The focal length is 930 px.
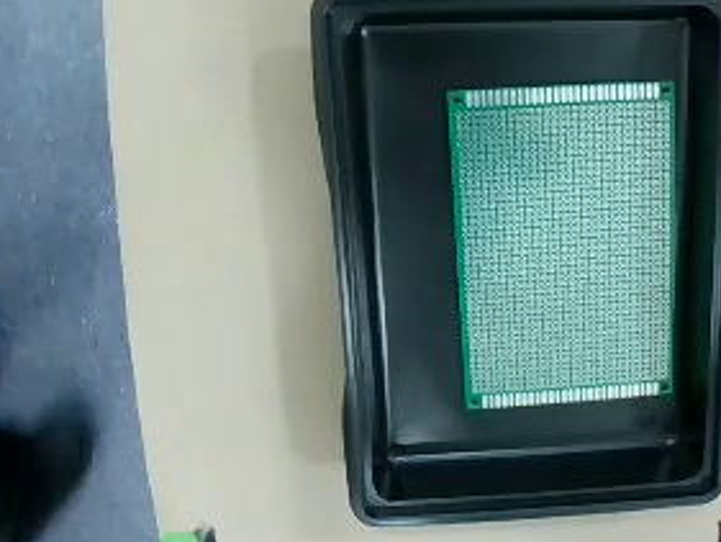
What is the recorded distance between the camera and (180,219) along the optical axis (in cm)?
33.0

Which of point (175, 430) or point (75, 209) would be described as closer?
point (175, 430)

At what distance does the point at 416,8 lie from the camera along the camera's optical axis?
27.5 cm

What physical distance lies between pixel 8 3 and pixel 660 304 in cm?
107.9

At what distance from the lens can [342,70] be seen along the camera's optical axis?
28.1 cm

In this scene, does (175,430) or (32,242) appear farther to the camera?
(32,242)

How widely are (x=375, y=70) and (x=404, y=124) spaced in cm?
2.1

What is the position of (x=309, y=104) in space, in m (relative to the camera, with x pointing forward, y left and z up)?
(0.316, 0.018, 0.057)

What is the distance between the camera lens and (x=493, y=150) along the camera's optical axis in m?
0.314

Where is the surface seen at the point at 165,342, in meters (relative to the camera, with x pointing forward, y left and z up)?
(0.344, 0.074, -0.027)

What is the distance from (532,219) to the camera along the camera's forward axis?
32.1 cm

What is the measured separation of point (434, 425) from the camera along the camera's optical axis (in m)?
0.346

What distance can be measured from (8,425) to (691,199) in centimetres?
125.4

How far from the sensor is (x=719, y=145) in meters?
0.282

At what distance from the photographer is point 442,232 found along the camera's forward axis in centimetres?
32.5

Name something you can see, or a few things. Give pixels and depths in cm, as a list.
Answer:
- green BCB (565, 245): 32.3 cm

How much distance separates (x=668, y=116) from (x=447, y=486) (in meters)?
0.156

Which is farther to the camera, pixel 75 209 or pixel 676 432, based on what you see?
pixel 75 209
